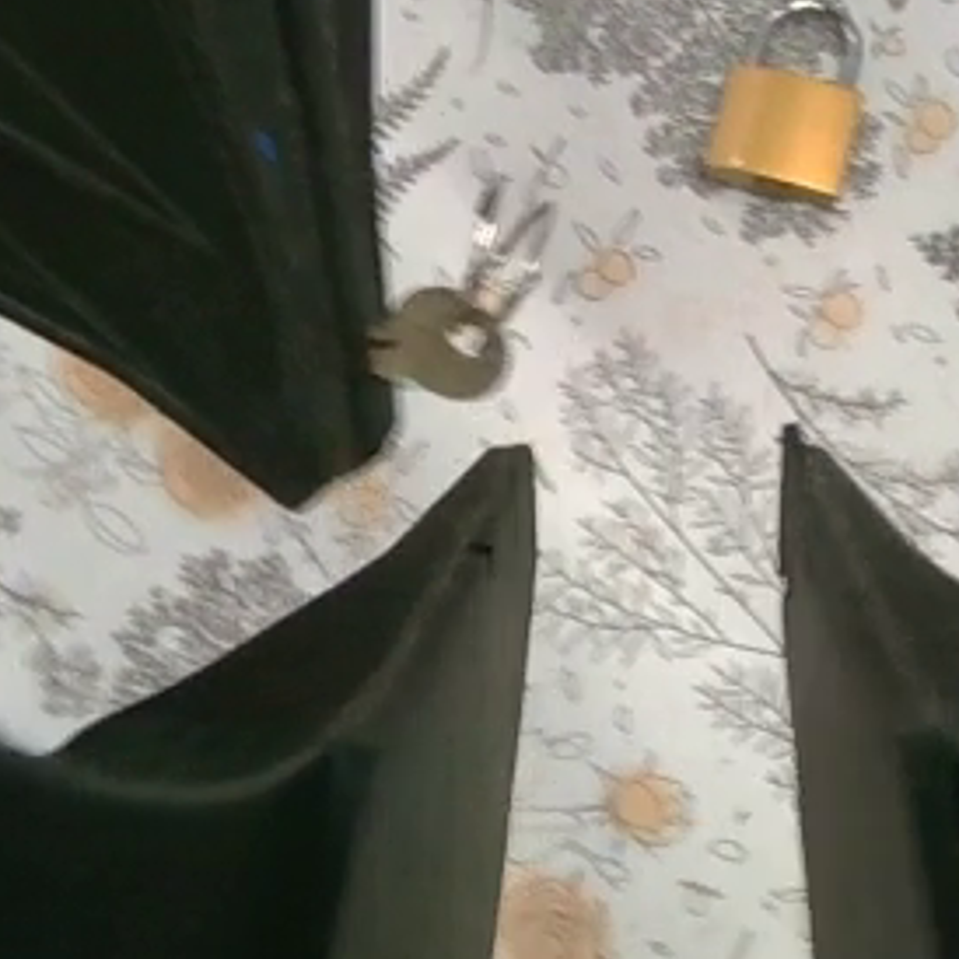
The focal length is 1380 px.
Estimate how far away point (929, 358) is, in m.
0.358
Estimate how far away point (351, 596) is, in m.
0.100
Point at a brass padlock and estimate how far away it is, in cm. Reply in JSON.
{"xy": [789, 124], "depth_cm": 36.4}
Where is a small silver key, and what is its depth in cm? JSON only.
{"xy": [439, 341], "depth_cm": 16.6}
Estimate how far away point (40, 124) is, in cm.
14.7
